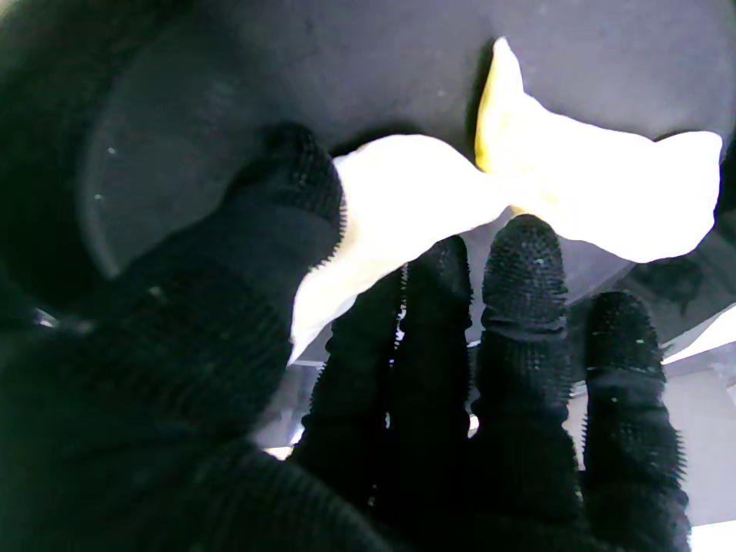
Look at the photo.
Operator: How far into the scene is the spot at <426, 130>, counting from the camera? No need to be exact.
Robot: 0.10 m.
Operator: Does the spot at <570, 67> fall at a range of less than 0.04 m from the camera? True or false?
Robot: False.
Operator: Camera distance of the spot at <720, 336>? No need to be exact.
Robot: 0.32 m.
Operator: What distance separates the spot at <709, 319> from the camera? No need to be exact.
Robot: 0.16 m.
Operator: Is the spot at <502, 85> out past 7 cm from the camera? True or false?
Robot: True.
